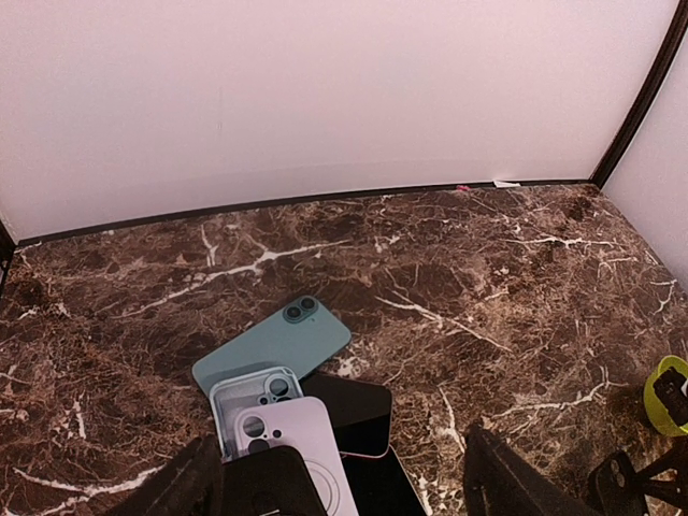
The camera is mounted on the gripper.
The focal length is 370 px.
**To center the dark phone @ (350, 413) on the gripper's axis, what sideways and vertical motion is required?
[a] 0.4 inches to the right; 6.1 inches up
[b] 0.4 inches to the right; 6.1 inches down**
b

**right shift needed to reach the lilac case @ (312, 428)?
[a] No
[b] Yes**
a

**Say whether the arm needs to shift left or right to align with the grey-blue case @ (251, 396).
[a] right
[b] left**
b

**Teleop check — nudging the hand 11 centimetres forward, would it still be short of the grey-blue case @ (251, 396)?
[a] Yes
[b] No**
a

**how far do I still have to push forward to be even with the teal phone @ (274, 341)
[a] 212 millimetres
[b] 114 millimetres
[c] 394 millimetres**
a

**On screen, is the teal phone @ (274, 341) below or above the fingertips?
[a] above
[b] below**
a

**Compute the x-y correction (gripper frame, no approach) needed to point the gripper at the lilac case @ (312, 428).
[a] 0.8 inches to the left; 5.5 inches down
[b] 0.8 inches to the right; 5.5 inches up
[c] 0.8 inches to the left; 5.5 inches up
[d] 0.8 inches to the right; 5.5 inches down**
a

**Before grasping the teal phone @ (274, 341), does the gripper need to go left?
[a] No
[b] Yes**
b

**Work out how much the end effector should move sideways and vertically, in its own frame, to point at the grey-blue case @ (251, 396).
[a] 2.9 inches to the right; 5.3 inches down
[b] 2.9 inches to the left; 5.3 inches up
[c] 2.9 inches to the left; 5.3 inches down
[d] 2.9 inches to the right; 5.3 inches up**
c

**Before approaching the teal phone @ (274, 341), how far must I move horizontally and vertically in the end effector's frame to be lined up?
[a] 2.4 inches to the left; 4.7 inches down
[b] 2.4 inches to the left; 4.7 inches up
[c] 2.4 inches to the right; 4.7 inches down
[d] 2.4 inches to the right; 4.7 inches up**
a

